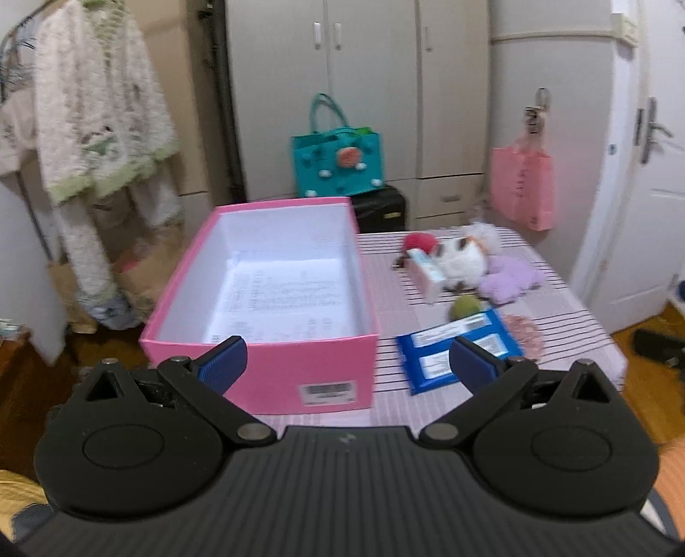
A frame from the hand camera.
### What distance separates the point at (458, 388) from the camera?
31.0 cm

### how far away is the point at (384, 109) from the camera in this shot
110.0 cm

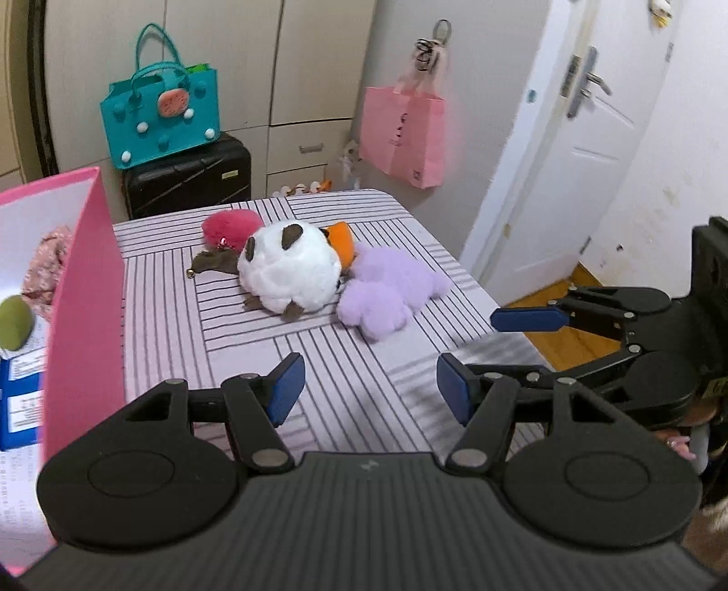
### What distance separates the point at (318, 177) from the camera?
129.1 cm

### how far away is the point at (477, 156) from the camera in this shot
80.9 cm

